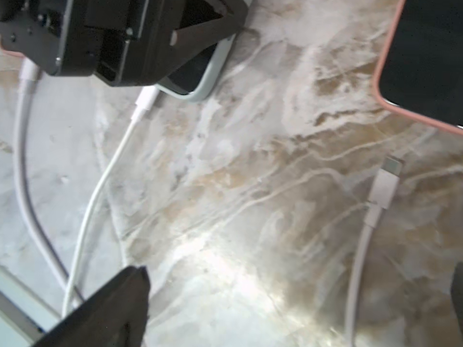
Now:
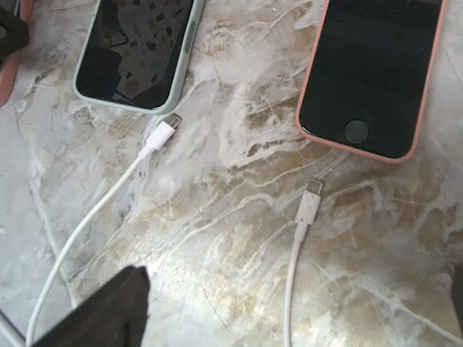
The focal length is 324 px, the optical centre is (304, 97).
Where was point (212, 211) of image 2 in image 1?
[271, 182]
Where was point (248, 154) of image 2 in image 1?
[315, 123]
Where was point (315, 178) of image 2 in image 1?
[392, 156]
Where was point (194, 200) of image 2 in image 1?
[253, 169]
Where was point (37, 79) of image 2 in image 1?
hidden
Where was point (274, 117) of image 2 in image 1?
[347, 84]
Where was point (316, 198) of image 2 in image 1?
[394, 179]
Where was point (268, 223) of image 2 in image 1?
[333, 202]
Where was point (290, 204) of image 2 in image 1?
[361, 183]
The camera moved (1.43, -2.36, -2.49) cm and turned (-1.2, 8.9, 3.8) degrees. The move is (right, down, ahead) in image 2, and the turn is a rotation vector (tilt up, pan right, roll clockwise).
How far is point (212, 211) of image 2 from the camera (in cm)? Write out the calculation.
In image 1: (271, 182)
Lens distortion: small, but non-square pixels can throw off triangulation
Estimated depth ≈ 20.2 cm
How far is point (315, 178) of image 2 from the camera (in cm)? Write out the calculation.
In image 1: (392, 156)
Lens distortion: small, but non-square pixels can throw off triangulation
Estimated depth ≈ 20.0 cm
